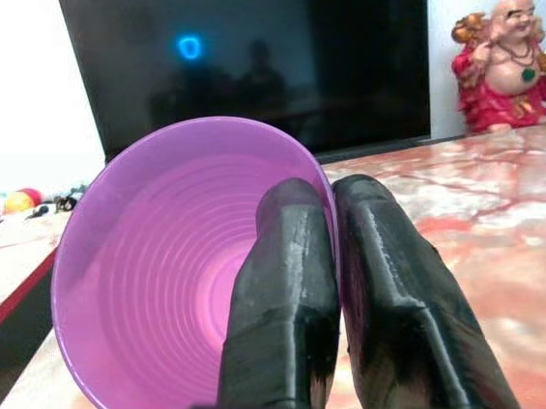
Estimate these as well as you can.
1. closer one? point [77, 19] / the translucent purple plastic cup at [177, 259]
translucent purple plastic cup at [177, 259]
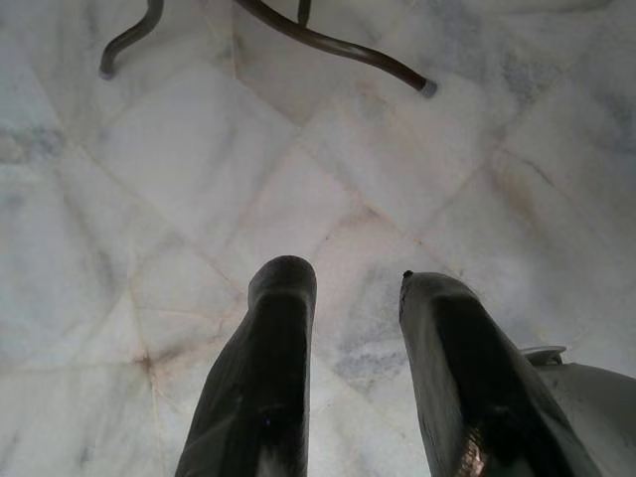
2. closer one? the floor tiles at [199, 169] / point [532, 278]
point [532, 278]
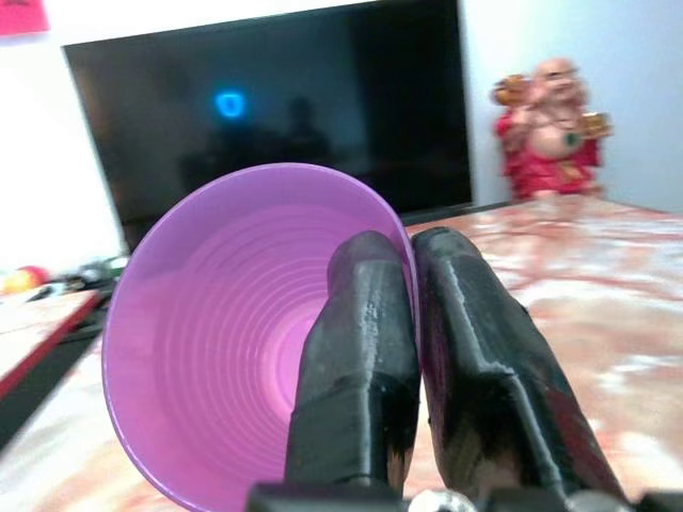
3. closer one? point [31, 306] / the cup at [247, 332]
cup at [247, 332]
